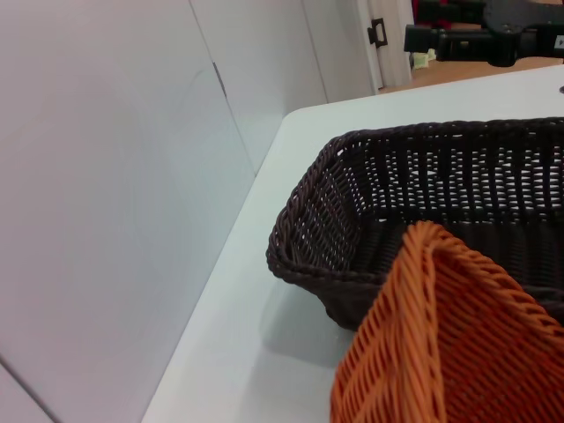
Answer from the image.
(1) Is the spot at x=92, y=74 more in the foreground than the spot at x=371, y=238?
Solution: yes
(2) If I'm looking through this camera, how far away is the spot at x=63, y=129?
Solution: 434mm
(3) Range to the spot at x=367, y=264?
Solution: 567mm
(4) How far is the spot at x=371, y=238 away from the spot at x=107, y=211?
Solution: 287mm
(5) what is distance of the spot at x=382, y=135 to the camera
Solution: 589mm
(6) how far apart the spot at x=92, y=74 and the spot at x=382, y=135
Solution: 302mm
